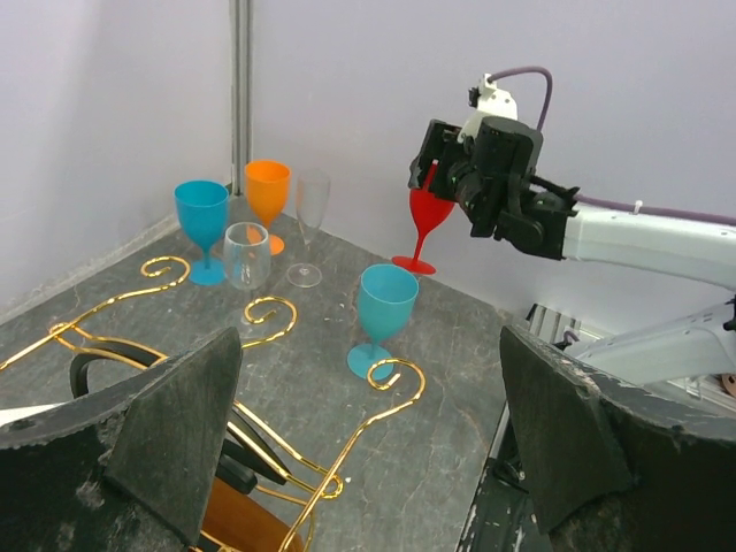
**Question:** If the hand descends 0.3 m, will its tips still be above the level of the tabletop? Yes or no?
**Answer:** Yes

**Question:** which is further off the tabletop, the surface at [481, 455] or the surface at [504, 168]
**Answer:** surface at [504, 168]

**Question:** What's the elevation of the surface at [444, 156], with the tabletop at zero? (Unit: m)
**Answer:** 0.322

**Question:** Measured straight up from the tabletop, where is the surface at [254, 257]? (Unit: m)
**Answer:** 0.149

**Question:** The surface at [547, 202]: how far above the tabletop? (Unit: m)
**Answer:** 0.343

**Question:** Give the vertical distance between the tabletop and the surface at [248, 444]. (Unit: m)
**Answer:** 0.274

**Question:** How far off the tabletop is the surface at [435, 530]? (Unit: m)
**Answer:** 0.000

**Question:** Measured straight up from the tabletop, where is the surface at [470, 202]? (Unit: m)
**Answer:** 0.312

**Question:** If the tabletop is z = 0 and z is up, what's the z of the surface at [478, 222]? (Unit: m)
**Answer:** 0.291

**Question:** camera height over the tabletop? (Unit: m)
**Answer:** 0.546

